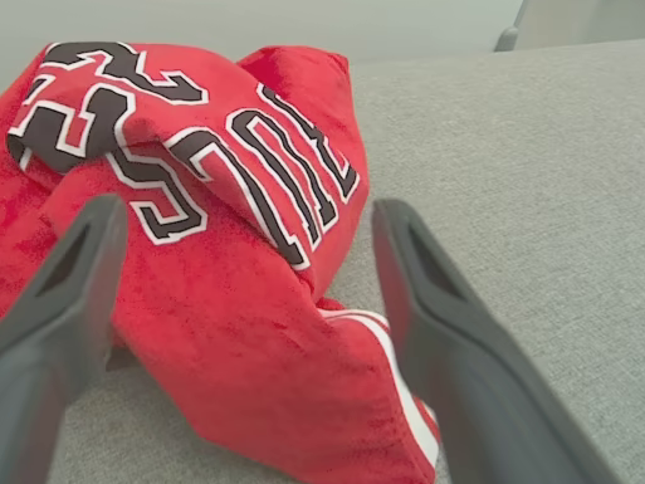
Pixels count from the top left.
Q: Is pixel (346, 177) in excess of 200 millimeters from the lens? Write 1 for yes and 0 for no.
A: 1
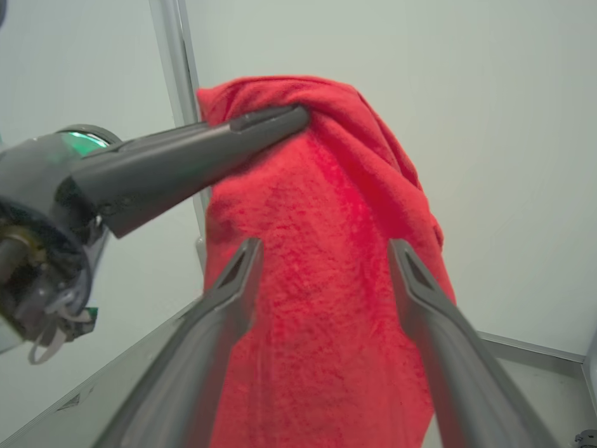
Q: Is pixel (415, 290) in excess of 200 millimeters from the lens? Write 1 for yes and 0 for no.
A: 0
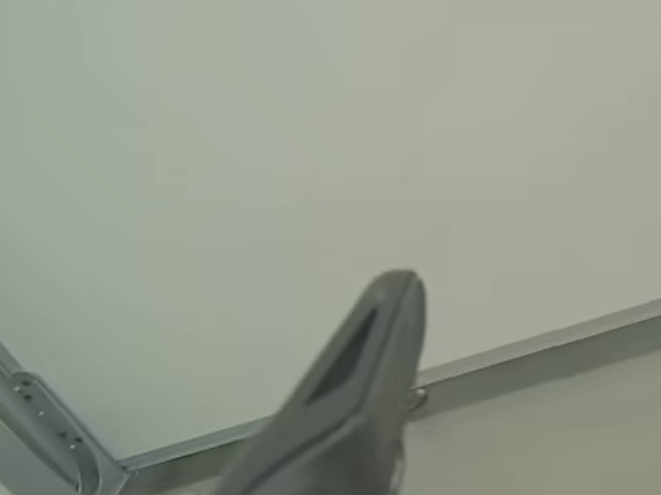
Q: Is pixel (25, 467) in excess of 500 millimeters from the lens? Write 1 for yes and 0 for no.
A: 1
